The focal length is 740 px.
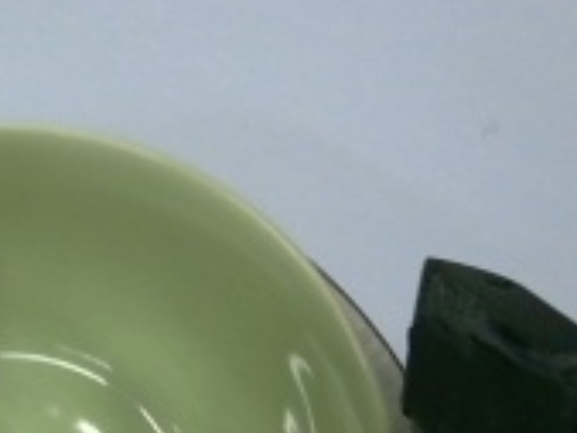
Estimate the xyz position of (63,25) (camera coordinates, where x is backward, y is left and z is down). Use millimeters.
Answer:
(-260, 80, -69)

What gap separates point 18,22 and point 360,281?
14.9 centimetres

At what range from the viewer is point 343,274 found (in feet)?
0.728

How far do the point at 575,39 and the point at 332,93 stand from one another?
0.326 feet

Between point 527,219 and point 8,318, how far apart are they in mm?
160

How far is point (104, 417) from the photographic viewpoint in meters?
0.177

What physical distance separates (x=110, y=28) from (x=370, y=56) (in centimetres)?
9.2

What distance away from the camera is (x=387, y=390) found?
0.170 meters

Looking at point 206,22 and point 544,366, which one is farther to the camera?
point 206,22

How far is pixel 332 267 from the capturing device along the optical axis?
0.728ft

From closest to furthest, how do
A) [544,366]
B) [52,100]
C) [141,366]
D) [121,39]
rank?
1. [544,366]
2. [141,366]
3. [52,100]
4. [121,39]

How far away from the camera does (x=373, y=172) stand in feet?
0.811

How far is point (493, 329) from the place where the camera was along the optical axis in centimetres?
8.7

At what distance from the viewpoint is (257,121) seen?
0.822ft

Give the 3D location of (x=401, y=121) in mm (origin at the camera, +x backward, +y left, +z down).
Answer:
(-263, -35, -31)

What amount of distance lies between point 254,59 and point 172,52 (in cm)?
2.9

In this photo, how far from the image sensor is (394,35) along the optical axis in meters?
0.288

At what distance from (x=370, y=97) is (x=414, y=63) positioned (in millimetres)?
26

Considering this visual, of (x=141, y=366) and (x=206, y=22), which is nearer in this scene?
(x=141, y=366)

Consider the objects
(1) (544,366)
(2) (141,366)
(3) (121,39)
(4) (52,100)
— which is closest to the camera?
(1) (544,366)

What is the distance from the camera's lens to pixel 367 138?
0.839 ft

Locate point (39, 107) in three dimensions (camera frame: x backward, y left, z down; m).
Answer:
(-0.235, 0.081, -0.036)

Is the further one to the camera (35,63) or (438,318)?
(35,63)
